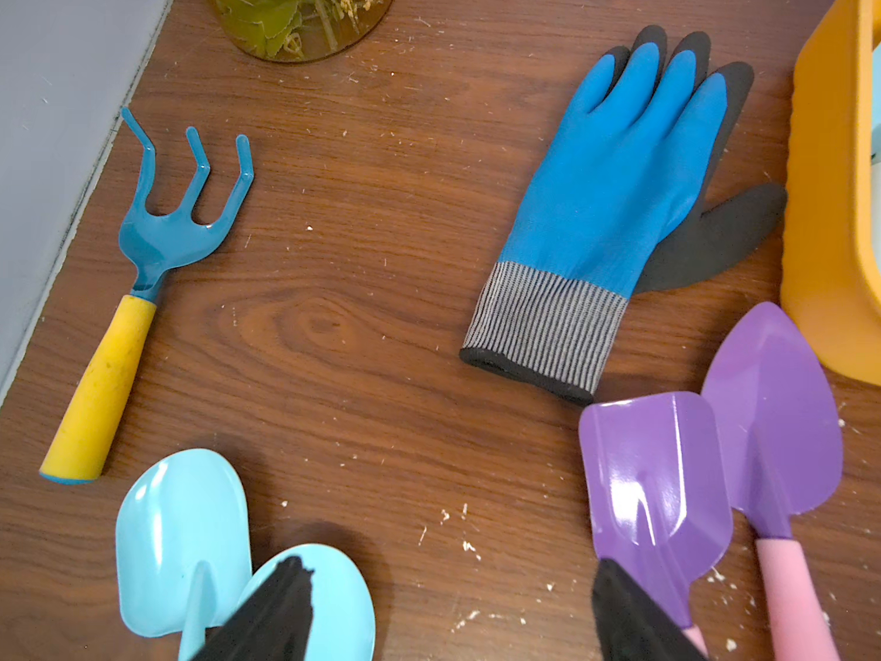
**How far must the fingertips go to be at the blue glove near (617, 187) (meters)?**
0.222 m in a straight line.

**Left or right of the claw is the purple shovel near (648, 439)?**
Right for the purple shovel near (648, 439).

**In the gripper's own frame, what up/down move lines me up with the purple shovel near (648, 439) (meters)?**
Go 0.044 m down.

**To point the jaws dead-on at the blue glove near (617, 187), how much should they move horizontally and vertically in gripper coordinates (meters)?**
You'd move 0.105 m right and 0.056 m up.

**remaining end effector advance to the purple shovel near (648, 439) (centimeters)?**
Approx. 9.3 cm.

